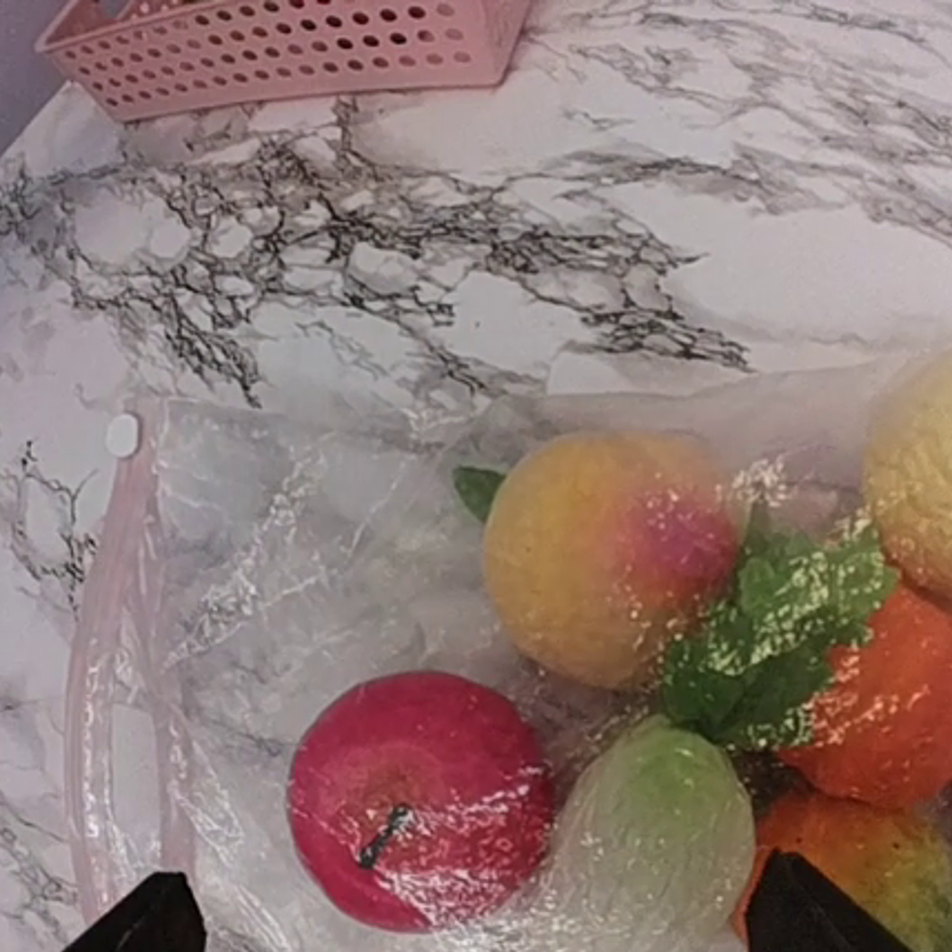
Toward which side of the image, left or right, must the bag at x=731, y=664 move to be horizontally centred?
left

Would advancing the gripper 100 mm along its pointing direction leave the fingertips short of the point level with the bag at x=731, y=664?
no

